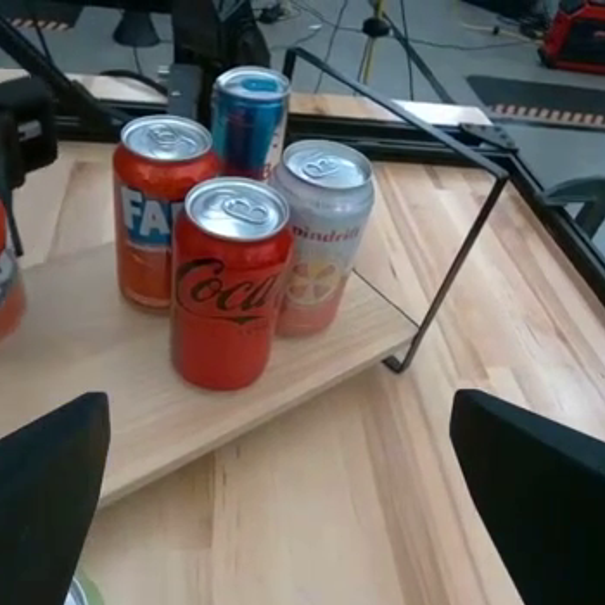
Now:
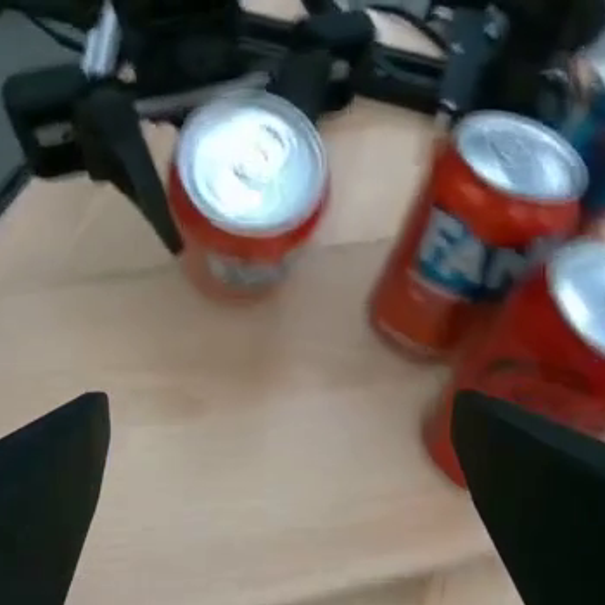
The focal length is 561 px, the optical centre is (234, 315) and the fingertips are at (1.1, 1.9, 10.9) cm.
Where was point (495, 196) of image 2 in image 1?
[154, 166]
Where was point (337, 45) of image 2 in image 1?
[20, 109]
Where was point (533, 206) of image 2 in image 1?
[181, 166]
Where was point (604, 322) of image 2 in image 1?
[222, 221]
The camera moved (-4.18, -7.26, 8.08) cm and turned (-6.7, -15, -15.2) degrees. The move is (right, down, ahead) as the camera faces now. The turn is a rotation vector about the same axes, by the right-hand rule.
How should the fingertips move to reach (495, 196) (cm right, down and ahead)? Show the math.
Same point in image 1: (154, 166)
Lens distortion: small
Without the rotation = (154, 166) rotated by (6.7, 15, 15.2) degrees = (353, 96)
Shift in x = 353 - 495 = -142 px
Pixels from centre = 353 - 234 = 119 px
Depth = (focal length * move right - pixels from centre * move ahead) / shift = (561 * (-4.18) - 119 * 8.08) / (-142) = (-2344.98 - 961.52) / (-142) = -3306.5 / (-142) = 23.3 cm
Right of the camera = (x - centre x) * depth / focal length = (495 - 234) * 23.3 / 561 = 10.8 cm
Down from the camera = (y - centre y) * depth / focal length = (196 - 315) * 23.3 / 561 = -4.9 cm
Offset = (right, down, depth) - fingertips = (10.8, -4.9, 23.3) - (1.1, 1.9, 10.9) = (9.7, -6.8, 12.4) cm
If I closed now, would that point be between the fingertips? no
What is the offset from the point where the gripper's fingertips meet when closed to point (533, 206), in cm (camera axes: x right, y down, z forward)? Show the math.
Same point in image 1: (181, 166)
Lens distortion: small
Without the rotation = (181, 166) rotated by (6.7, 15, 15.2) degrees = (381, 101)
Shift in x = 381 - 533 = -152 px
Pixels from centre = 381 - 234 = 147 px
Depth = (focal length * move right - pixels from centre * move ahead) / shift = (561 * (-4.18) - 147 * 8.08) / (-152) = (-2344.98 - 1187.76) / (-152) = -3532.74 / (-152) = 23.2 cm
Right of the camera: about 12.5 cm
Down from the camera: about -4.6 cm
Offset = (right, down, depth) - fingertips = (12.5, -4.6, 23.2) - (1.1, 1.9, 10.9) = (11.4, -6.5, 12.3) cm
If I closed now, would that point be between the fingertips? no
